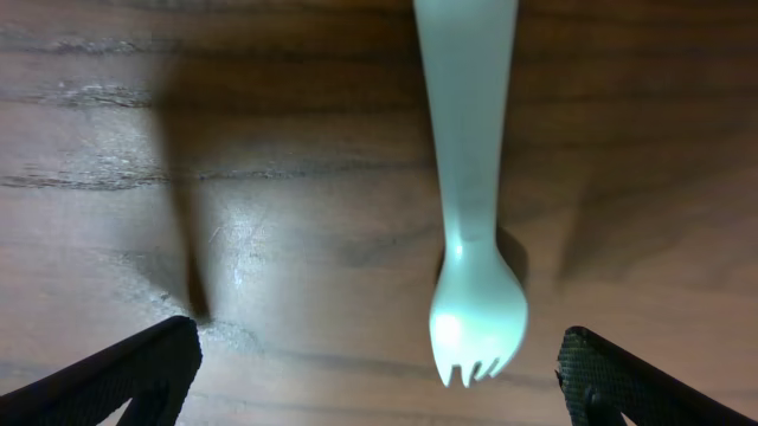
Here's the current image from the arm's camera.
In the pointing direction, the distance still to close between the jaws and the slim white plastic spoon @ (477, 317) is 0.3 inches.
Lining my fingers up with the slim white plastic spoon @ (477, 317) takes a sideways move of 1.1 inches right.
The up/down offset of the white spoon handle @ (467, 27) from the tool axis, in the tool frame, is 2.9 inches up.
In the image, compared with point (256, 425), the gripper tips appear higher.
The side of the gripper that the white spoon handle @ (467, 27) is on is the right.
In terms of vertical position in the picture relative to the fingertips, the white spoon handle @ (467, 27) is further up.
